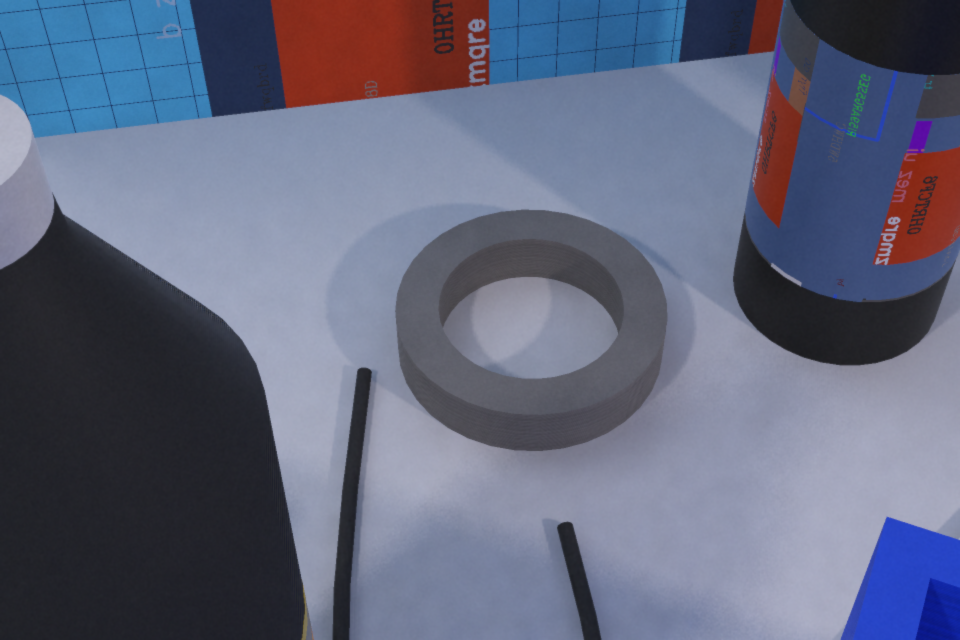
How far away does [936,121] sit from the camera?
500 millimetres

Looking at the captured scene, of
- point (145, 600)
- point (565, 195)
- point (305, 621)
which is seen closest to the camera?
point (145, 600)

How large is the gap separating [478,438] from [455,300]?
7.3 cm

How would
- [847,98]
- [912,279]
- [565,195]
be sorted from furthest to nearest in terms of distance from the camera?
[565,195], [912,279], [847,98]

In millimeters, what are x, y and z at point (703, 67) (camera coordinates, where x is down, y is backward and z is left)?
(-127, -727, -112)

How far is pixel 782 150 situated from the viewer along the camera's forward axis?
544 mm

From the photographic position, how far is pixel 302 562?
0.54 meters

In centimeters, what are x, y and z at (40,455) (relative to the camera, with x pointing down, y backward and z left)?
(2.4, -25.4, 7.7)

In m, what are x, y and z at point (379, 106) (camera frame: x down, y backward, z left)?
(-0.105, -0.710, 0.049)

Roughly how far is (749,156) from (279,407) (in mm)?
256

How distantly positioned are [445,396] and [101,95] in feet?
0.80

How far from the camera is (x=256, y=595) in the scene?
12.06 inches

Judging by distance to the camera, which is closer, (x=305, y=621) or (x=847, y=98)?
(x=305, y=621)

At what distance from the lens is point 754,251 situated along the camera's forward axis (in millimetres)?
593

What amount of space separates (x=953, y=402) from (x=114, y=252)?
0.41 metres

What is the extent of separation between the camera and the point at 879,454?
57.2 cm

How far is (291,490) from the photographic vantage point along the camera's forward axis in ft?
1.85

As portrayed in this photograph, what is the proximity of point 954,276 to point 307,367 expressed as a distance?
0.932 ft

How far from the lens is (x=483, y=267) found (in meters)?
0.62

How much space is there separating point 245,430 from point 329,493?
279 millimetres

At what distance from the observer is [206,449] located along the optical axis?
276 millimetres

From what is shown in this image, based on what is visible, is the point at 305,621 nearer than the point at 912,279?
Yes

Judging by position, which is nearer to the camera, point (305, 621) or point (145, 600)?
point (145, 600)
